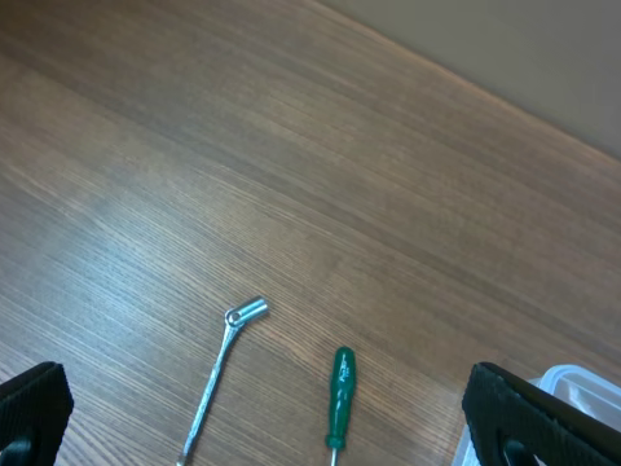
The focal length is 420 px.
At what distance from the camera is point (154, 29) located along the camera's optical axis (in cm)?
44.7

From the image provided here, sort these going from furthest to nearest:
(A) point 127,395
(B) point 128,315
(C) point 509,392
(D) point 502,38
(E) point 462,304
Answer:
(D) point 502,38, (E) point 462,304, (B) point 128,315, (A) point 127,395, (C) point 509,392

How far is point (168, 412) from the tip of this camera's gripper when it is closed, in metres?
0.251

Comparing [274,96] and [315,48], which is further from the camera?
[315,48]

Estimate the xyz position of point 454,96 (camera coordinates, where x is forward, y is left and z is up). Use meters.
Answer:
(0.490, -0.161, 0.154)

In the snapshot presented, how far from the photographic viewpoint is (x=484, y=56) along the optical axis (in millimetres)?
480

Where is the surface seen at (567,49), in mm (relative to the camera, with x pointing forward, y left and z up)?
(436, -251, 180)

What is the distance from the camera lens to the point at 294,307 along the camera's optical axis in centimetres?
35.5

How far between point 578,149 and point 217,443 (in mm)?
480

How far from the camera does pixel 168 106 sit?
411mm

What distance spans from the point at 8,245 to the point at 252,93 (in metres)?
0.270

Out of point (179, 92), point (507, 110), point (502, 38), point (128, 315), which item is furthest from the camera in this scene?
point (507, 110)

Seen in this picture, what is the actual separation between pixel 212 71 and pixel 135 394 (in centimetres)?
32.4

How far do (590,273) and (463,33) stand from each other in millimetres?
279

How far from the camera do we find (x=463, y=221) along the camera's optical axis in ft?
1.391

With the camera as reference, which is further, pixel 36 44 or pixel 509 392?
pixel 36 44

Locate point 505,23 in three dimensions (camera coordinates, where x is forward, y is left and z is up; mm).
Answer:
(443, -196, 212)

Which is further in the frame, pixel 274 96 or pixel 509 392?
pixel 274 96

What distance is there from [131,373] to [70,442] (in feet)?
0.198

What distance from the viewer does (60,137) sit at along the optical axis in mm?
373

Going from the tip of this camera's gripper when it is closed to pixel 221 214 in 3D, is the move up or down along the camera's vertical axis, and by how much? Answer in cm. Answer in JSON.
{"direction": "up", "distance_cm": 5.1}

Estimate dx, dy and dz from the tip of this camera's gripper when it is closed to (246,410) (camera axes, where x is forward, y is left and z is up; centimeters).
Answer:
(22.1, 3.9, -10.2)

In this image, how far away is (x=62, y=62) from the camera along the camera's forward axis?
16.03 inches

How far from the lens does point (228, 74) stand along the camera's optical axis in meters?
0.441

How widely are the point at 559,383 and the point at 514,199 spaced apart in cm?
20.9

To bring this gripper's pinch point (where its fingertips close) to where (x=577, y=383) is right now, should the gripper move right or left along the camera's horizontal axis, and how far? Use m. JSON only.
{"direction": "right", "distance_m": 0.182}

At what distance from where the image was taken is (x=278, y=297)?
14.03 inches
